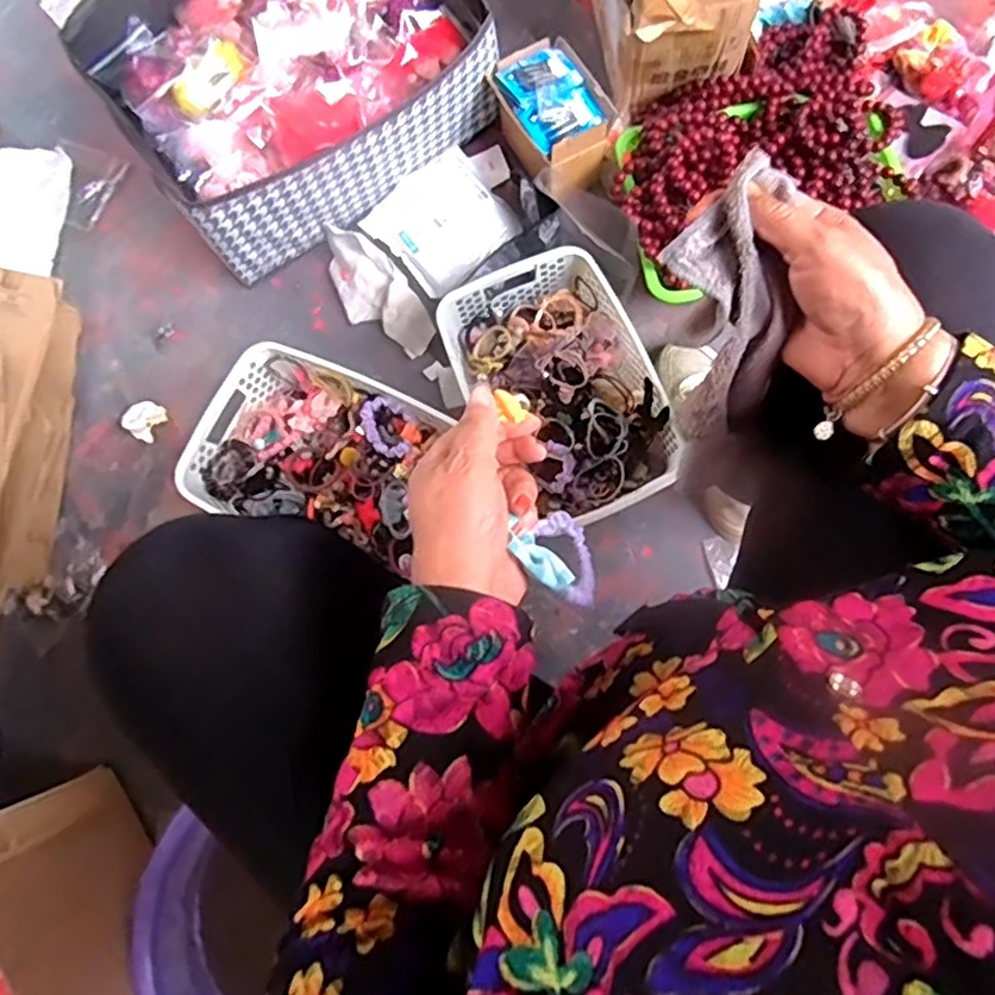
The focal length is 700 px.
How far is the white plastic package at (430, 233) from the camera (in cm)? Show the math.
Edges: (379, 243), (474, 158)
True span ≈ 16.1 cm
Span in pixels = √((474 − 379)² + (243 − 158)²) = 127 px
Depth = focal length × true span ÷ span in pixels = 700 × 16.1 ÷ 127 = 88.7 cm
